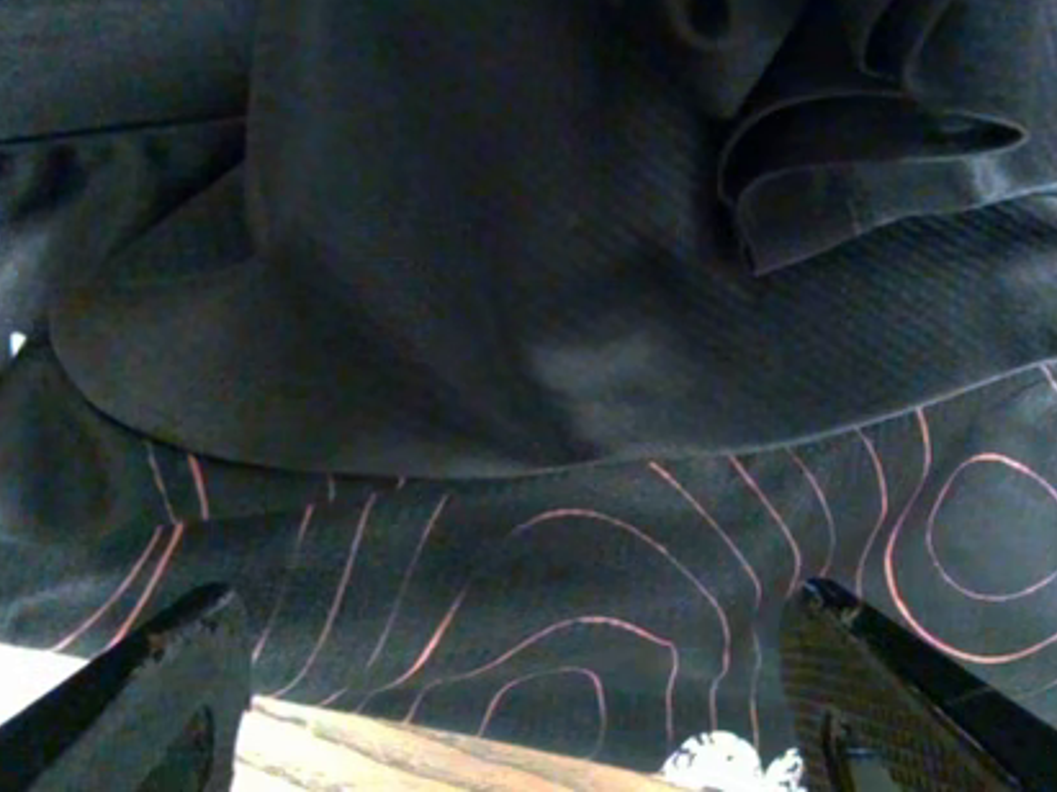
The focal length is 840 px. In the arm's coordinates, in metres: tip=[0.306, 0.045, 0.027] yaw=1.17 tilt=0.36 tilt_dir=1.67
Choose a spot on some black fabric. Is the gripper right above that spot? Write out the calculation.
Black fabric: at (623, 255)
Spot straight below the gripper: (436, 485)
Gap right in the picture ~ 0.023 m
Gap up in the picture ~ 0.037 m
Picture right, in the arm's axes = (cos(yaw), sin(yaw)) = (cos(1.17), sin(1.17)) = (0.390, 0.921)
Picture up, in the arm's axes = (-sin(yaw), cos(yaw)) = (-0.921, 0.390)
Move = gap right * picture right + gap up * picture up = 0.023 * (0.390, 0.921) + 0.037 * (-0.921, 0.390) = (-0.025, 0.036) m
Target = tip + move = (0.306, 0.045) + (-0.025, 0.036) = (0.281, 0.081) m
Distance to move = sqrt((-0.025)**2 + 0.036**2) = 0.044 m
Lined up (within 0.02 m)? 0.044 >= 0.02, so no
